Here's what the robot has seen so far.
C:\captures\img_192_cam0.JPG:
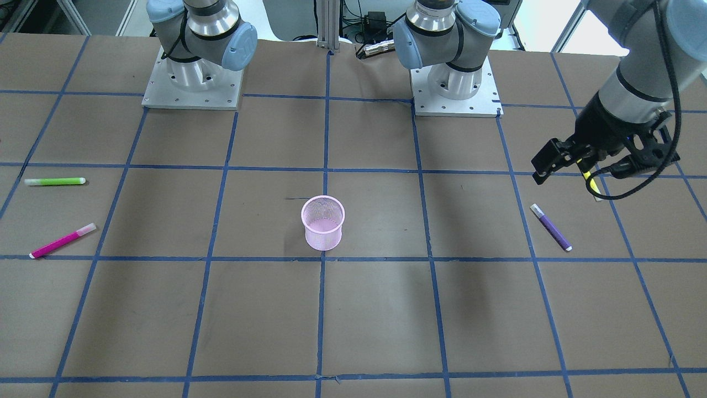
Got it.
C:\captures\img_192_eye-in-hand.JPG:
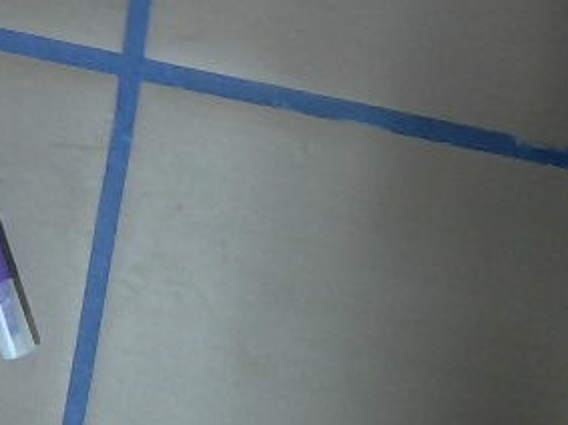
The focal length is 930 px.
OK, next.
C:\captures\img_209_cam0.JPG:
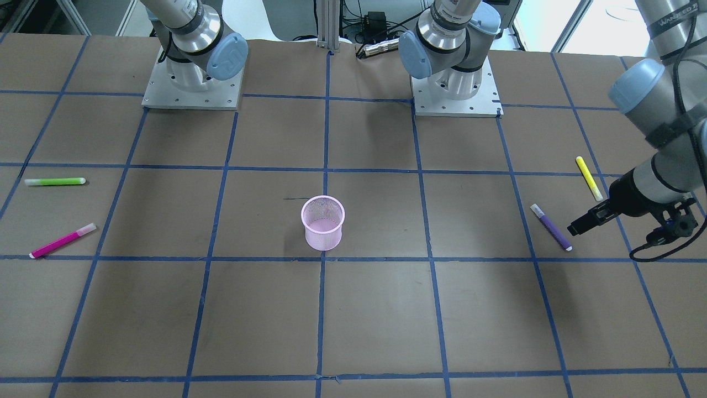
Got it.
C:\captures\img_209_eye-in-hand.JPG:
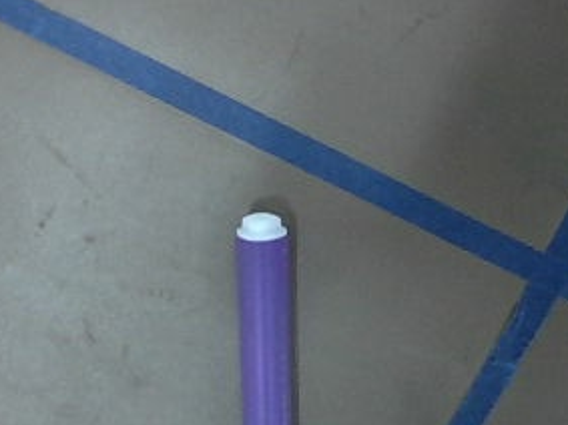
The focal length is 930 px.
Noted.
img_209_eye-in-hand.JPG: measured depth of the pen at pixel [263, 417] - 28.8cm
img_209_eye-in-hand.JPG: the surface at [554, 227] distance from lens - 28.2cm
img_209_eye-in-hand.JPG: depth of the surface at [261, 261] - 27.6cm
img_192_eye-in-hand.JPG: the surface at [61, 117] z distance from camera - 43.0cm
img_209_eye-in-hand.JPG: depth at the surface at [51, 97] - 28.2cm
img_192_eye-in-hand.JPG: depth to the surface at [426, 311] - 43.6cm
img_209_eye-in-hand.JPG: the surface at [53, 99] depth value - 28.2cm
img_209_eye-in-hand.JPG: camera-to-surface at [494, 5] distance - 27.0cm
